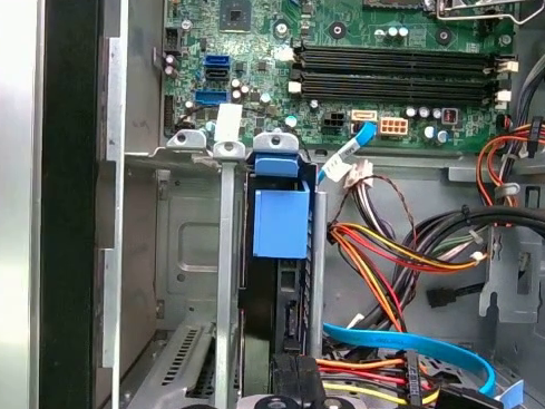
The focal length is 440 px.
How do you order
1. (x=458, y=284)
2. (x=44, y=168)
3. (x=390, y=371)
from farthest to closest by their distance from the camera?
(x=458, y=284), (x=390, y=371), (x=44, y=168)

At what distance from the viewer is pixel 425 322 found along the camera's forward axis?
331 millimetres

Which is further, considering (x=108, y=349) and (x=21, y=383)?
(x=21, y=383)

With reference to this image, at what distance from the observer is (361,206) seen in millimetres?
298

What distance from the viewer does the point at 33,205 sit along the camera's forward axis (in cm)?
32.5

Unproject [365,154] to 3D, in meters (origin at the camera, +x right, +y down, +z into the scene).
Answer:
(0.067, -0.036, 0.319)

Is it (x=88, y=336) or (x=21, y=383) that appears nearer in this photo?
(x=88, y=336)

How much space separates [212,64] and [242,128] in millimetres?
48

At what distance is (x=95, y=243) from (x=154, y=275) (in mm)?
166

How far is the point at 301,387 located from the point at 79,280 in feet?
0.277

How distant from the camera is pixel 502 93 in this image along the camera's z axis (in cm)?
28.8

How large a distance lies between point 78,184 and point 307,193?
0.083 m

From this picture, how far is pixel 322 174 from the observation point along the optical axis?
26.0 cm

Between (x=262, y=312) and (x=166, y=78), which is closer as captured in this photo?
(x=262, y=312)

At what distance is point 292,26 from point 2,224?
10.11 inches

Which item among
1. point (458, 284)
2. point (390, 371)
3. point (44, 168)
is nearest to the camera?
point (44, 168)

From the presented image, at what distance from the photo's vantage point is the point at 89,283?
15.4 cm

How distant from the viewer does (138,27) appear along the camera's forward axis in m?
0.255

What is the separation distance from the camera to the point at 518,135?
0.279 meters

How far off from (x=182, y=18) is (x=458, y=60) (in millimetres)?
192

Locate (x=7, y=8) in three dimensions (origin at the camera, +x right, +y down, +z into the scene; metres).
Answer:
(-0.194, -0.144, 0.318)

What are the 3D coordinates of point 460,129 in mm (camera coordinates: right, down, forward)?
(133, -53, 310)

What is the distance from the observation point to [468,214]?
272mm
